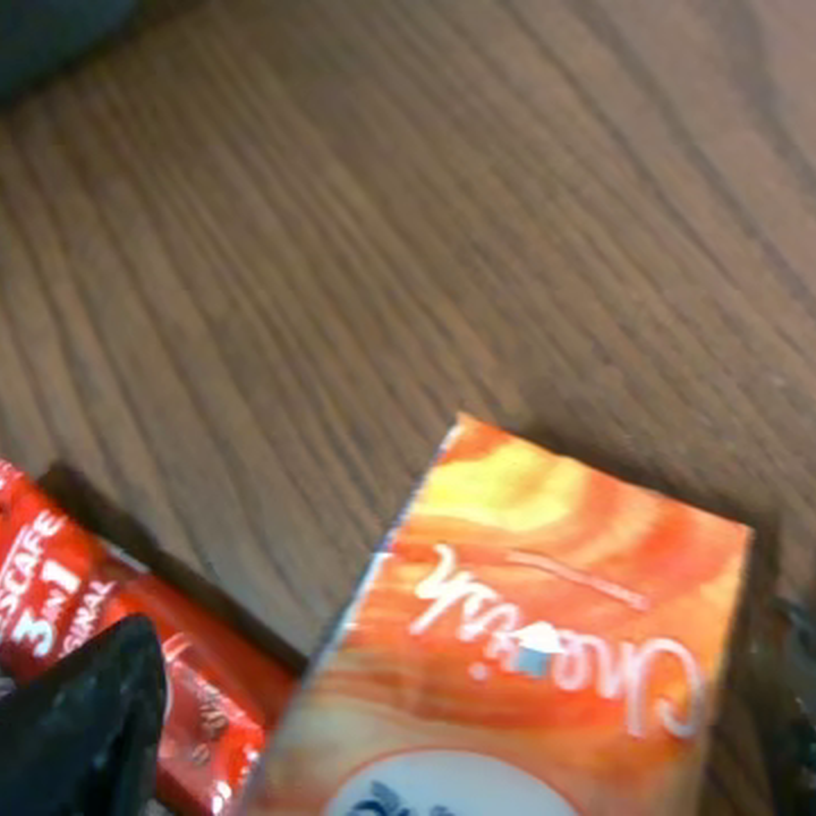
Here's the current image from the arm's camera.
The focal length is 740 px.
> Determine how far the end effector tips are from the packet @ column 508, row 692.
9 millimetres
